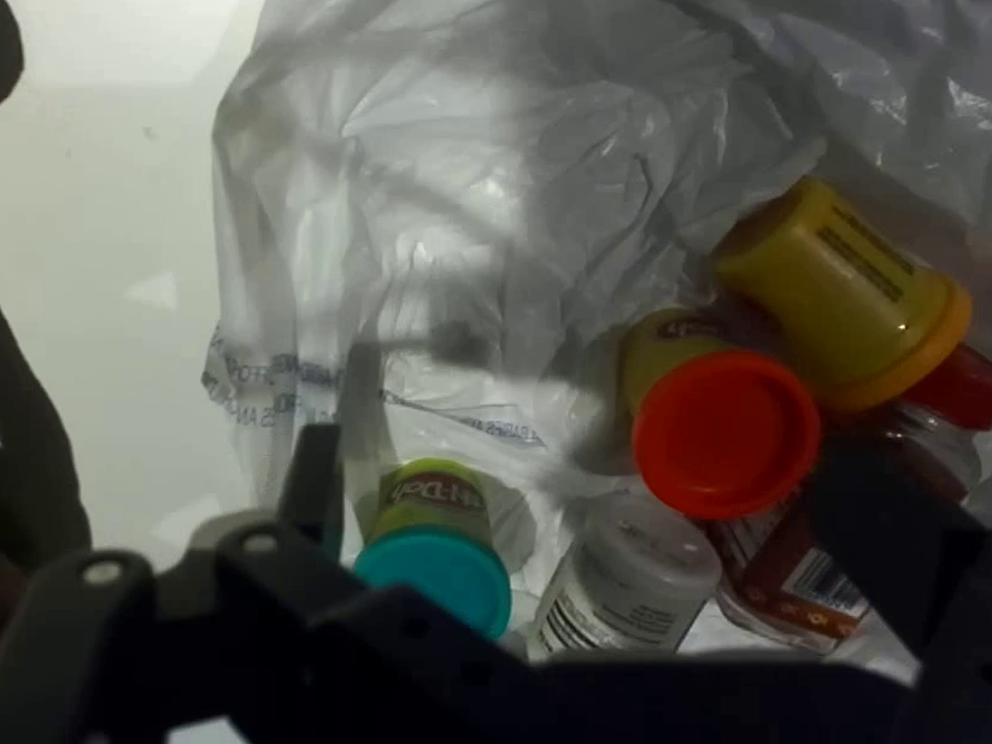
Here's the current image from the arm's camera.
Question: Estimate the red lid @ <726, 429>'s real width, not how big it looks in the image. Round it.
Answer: 5 cm

